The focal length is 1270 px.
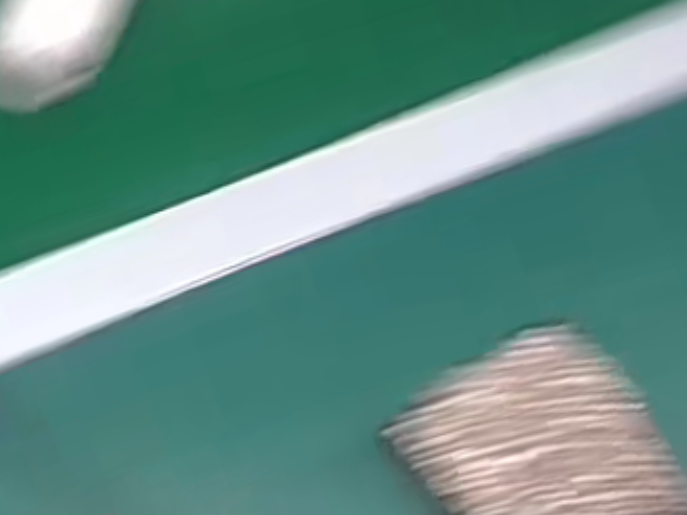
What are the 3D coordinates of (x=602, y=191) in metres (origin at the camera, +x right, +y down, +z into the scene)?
(0.174, -0.045, 0.886)

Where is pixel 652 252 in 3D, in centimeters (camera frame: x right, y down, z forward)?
(20.5, -0.3, 87.8)

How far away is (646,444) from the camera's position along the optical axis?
1.717 feet

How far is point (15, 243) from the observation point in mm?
1072

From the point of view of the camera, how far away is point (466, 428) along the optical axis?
514 millimetres

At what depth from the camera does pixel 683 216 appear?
85.6 centimetres

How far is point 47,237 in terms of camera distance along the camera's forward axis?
1086 mm

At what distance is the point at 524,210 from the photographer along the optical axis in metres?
0.91

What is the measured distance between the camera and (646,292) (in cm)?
89.0

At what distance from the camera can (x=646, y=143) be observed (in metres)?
0.86

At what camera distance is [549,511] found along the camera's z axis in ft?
1.69

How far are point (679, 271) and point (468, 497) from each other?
408 mm

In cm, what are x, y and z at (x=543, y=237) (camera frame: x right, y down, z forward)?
(13.9, -1.4, 91.3)
